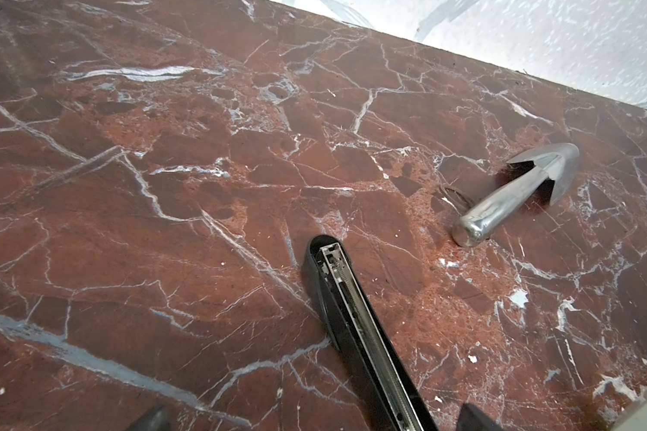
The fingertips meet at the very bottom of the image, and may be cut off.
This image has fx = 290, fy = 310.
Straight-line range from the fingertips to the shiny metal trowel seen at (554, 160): thirty-six centimetres.
